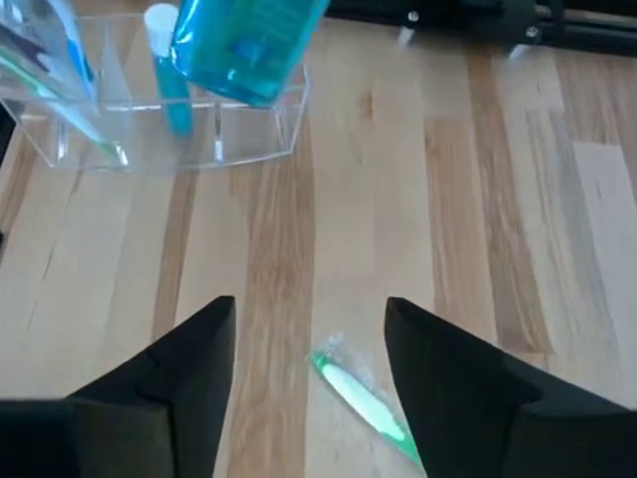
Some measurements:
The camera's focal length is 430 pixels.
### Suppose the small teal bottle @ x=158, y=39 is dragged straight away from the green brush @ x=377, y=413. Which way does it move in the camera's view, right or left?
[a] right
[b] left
b

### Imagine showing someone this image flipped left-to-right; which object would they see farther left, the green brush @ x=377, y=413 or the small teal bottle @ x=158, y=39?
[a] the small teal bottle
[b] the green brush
b

